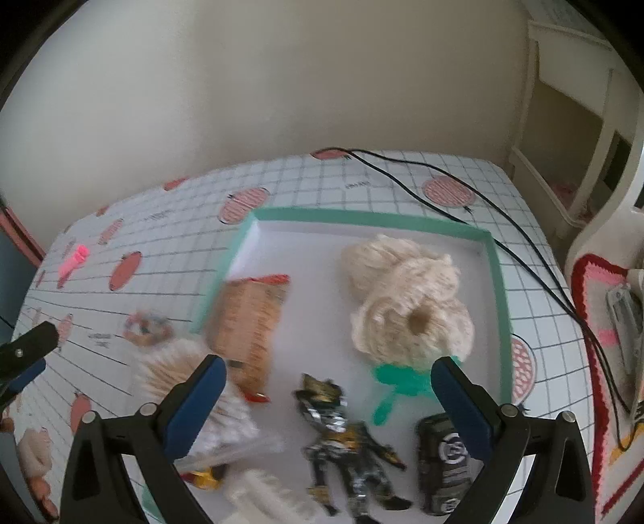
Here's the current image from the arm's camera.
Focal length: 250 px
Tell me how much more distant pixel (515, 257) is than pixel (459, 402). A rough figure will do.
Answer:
13 centimetres
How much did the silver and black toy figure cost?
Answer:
Can't tell from the photo.
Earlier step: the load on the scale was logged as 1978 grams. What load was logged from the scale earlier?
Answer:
1978 grams.
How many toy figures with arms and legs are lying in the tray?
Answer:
One.
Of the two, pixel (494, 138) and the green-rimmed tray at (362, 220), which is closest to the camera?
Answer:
the green-rimmed tray at (362, 220)
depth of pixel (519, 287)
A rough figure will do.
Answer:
19 centimetres
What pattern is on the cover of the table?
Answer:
It is white with a grid of dark lines and scattered reddish fruit-like shapes.
